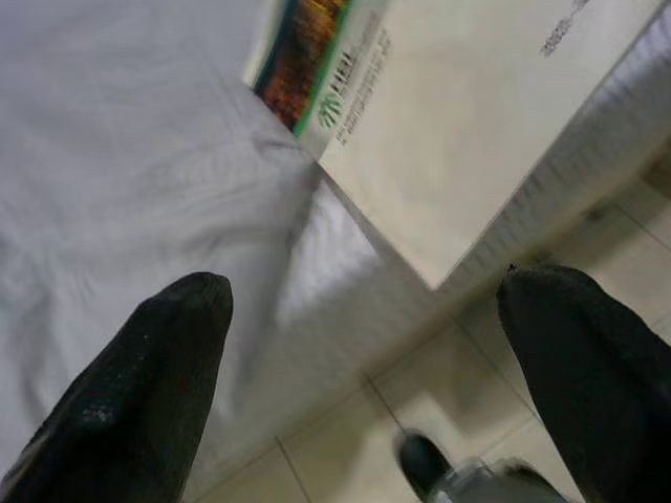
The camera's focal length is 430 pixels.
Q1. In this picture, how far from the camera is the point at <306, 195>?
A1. I'd say 33.7 centimeters.

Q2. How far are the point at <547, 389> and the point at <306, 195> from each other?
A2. About 27.4 centimeters.

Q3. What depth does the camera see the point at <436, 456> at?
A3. Its depth is about 68.2 centimeters.

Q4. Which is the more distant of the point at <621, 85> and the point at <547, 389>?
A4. The point at <621, 85> sits farther back.

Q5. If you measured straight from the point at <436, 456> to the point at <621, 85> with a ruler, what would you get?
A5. Looks like 57.9 centimeters.

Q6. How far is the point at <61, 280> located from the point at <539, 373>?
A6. About 33.0 centimeters.

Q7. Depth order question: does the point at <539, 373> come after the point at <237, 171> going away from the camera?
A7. No.

